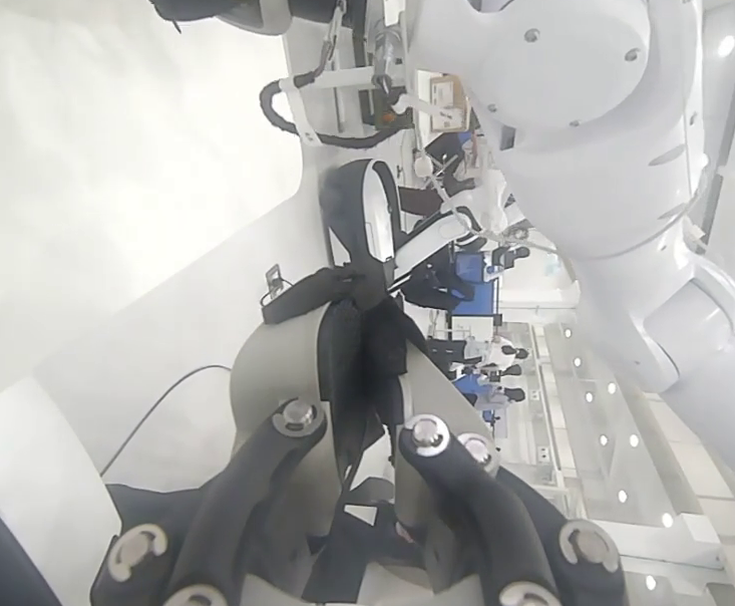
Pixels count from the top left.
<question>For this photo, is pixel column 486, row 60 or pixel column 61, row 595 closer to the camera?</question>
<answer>Pixel column 486, row 60.</answer>
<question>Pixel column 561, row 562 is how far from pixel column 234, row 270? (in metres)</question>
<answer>1.656m.</answer>
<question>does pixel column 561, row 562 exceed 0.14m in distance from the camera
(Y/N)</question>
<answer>N.</answer>
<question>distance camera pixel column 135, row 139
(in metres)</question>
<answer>0.298m.</answer>
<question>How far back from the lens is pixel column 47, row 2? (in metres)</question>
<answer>0.242m.</answer>
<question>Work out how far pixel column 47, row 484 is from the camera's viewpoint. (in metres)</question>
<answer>0.570m.</answer>
